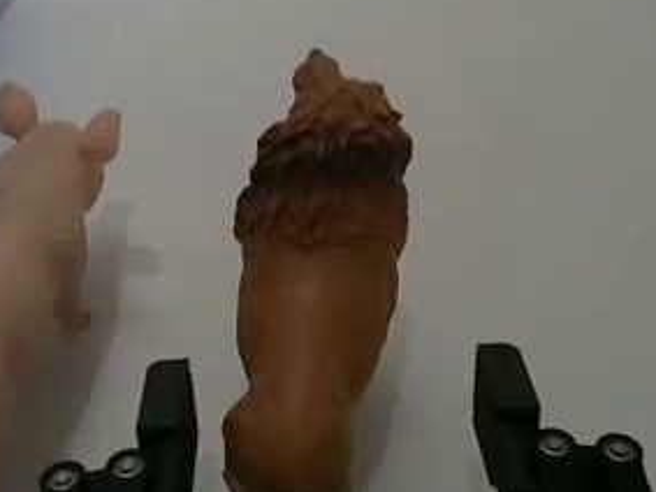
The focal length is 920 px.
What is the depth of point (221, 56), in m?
0.283
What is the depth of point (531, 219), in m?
0.245
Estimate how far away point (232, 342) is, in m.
0.214
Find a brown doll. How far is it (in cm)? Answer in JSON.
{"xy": [321, 210], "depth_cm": 16.3}
